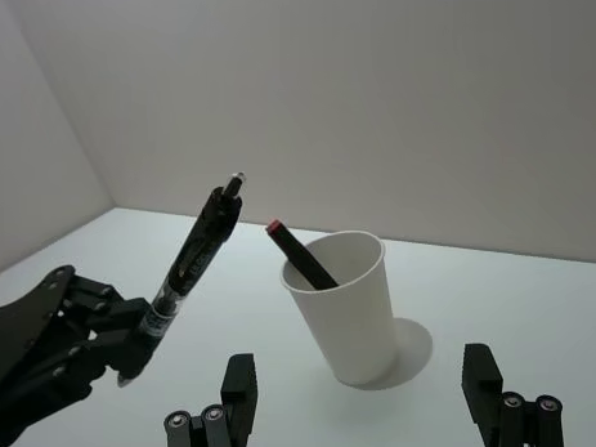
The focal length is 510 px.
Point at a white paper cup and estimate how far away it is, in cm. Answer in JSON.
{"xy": [348, 317], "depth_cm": 39.3}
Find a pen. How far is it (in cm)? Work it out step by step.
Pixel: (216, 220)
Opposite edges: (177, 256), (204, 271)
Apparent size = √((204 − 177)² + (271 − 256)²) = 31 px
Actual size ≈ 1.1 cm
Depth = focal length × actual size / apparent size = 510 × 1.1 / 31 = 18.1 cm
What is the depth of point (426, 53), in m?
0.488
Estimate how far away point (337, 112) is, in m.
0.589
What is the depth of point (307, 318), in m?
0.412
